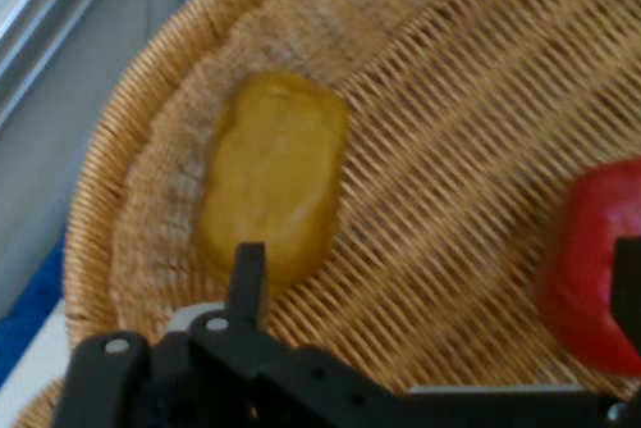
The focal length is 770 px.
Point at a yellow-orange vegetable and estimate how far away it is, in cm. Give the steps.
Position in the image: (274, 162)
Endpoints: (207, 169), (338, 193)
Apparent size = √((338 − 207)² + (193 − 169)²) = 133 px
True size ≈ 5.1 cm
Distance from the camera = focal length × true size ÷ apparent size = 770 × 5.1 ÷ 133 = 29.5 cm
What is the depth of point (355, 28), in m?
0.347
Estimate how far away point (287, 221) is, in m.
0.292
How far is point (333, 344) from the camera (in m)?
0.326
